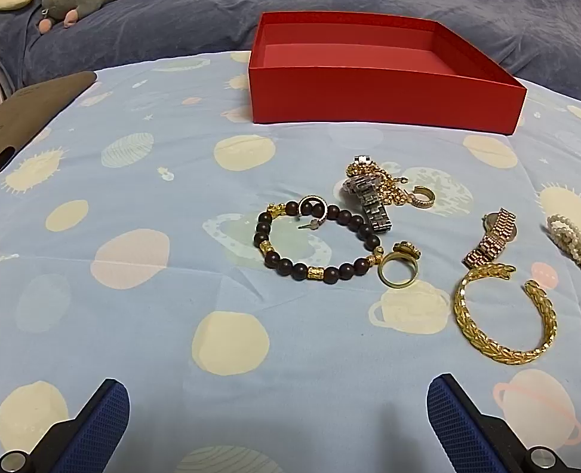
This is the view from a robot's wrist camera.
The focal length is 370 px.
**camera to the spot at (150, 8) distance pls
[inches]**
I'd say 31.3 in.

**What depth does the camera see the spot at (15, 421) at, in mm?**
Around 124 mm.

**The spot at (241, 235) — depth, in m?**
Roughly 0.206 m from the viewpoint.

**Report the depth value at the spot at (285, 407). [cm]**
About 13.6 cm.

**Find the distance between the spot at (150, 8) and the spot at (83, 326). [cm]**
roughly 94.8 cm

